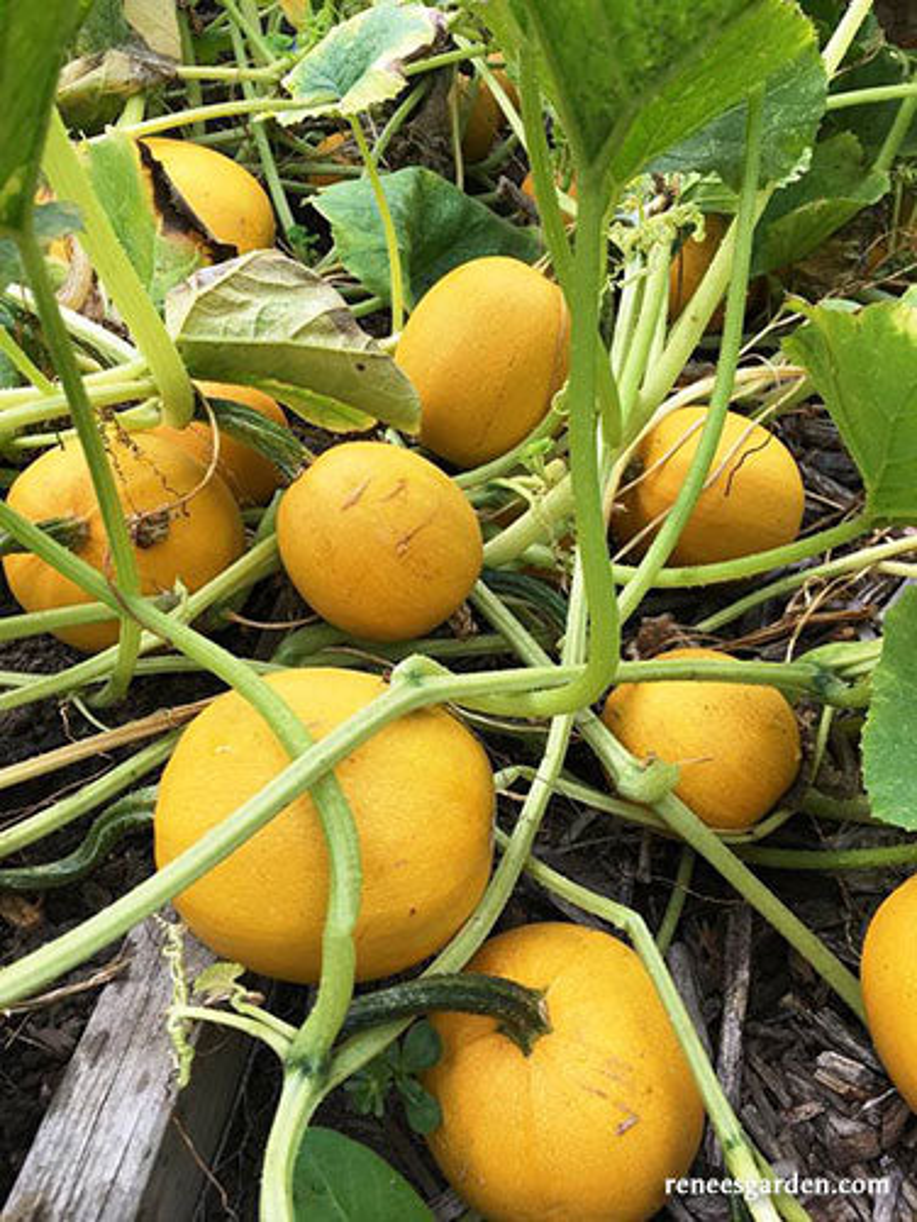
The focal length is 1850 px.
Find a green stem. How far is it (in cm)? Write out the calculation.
Location: (586, 467)
Endpoints: (581, 706), (591, 169)
Span in the image = sqrt((591 - 581)^2 + (706 - 169)^2) = 537 px
True span: about 19.9 cm
Distance from the camera = focal length * true span / span in the image = 1850 * 19.9 / 537 = 68.6 cm
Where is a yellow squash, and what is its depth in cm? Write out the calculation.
Location: (289, 854)
Endpoints: (157, 825), (491, 835)
Span in the image = sqrt((491 - 157)^2 + (835 - 825)^2) = 334 px
True span: about 14.2 cm
Distance from the camera = focal length * true span / span in the image = 1850 * 14.2 / 334 = 78.7 cm
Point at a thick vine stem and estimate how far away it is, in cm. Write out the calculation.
Location: (723, 374)
Endpoints: (625, 618), (762, 86)
Span in the image = sqrt((762 - 625)^2 + (618 - 86)^2) = 549 px
True span: about 25.7 cm
Distance from the camera = focal length * true span / span in the image = 1850 * 25.7 / 549 = 86.6 cm
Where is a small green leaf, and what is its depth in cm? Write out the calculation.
Location: (289, 342)
Endpoints: (181, 286), (418, 413)
Span in the image = sqrt((418 - 181)^2 + (413 - 286)^2) = 269 px
True span: about 13.1 cm
Distance from the camera = focal length * true span / span in the image = 1850 * 13.1 / 269 = 90.1 cm
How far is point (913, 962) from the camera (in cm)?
81.1
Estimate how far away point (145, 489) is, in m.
0.94
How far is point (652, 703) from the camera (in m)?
0.94
